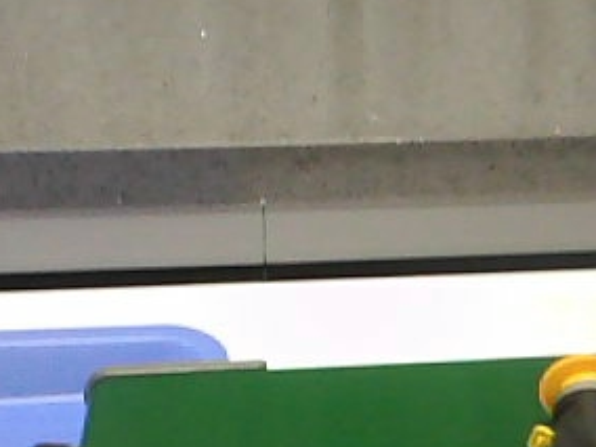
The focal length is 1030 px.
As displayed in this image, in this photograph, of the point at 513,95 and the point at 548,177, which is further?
the point at 513,95

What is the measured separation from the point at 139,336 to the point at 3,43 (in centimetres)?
30.7

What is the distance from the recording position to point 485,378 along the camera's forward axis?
44.7 centimetres

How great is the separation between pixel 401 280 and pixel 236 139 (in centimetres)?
13.9

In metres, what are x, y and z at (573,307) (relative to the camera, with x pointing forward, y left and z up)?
(0.615, -0.167, -0.051)

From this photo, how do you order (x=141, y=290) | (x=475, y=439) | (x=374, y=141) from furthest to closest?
1. (x=141, y=290)
2. (x=374, y=141)
3. (x=475, y=439)

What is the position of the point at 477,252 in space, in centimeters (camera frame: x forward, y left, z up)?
(63.8, -11.2, -1.8)

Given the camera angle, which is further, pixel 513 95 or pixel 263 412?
pixel 513 95

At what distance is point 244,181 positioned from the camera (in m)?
0.611

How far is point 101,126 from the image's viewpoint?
62.3 centimetres

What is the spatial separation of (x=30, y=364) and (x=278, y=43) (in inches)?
12.39

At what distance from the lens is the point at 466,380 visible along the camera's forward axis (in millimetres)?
446

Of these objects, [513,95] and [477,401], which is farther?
[513,95]

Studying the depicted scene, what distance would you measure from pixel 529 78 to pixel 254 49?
194 mm

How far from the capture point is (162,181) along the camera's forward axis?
610 mm

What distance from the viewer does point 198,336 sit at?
548mm

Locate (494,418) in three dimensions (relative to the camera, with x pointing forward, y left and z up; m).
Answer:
(0.424, -0.082, -0.081)

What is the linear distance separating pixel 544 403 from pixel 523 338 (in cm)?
16.7

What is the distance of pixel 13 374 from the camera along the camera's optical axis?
1.795 feet

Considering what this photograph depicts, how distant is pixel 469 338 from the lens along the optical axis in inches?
23.24

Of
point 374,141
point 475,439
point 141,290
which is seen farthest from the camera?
point 141,290

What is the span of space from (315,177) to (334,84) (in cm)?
9.1

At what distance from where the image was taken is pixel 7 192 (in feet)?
2.003
